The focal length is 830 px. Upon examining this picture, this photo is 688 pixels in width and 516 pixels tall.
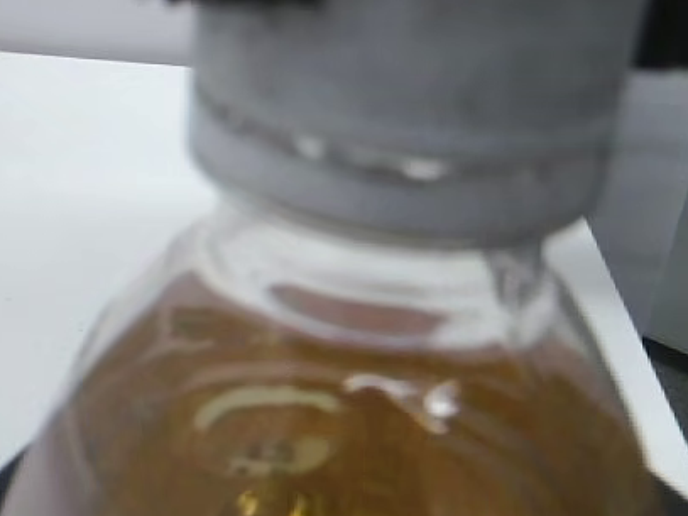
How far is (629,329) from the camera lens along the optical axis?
1.282ft

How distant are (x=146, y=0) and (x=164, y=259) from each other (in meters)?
0.302

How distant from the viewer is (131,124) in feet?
1.783

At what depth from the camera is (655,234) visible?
0.686 meters

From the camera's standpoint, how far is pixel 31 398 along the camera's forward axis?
32.1cm

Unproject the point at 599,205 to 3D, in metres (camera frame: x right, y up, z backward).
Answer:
(0.200, 0.042, -0.667)

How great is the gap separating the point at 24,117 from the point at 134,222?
6.27 inches

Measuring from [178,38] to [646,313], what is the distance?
0.456m

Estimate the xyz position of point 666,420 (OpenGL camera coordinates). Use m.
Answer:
(0.127, -0.064, -0.341)

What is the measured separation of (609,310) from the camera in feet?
1.318

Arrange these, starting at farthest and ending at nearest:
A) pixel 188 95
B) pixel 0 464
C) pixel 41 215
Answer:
1. pixel 188 95
2. pixel 41 215
3. pixel 0 464

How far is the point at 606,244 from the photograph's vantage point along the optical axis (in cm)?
69.5

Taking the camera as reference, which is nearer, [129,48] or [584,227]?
[584,227]

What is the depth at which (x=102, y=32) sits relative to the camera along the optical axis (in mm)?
644

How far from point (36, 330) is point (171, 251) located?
0.279ft

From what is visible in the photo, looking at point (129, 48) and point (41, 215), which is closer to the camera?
point (41, 215)

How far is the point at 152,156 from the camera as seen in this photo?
0.506 meters

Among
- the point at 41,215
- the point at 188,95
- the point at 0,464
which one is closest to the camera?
the point at 0,464

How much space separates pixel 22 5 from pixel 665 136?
19.80 inches

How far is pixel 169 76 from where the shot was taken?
62.0 centimetres

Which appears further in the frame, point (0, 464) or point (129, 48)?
point (129, 48)

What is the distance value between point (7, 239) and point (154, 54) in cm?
28.1

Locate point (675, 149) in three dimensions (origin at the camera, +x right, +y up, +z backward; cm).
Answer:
(24.9, 8.2, -64.3)
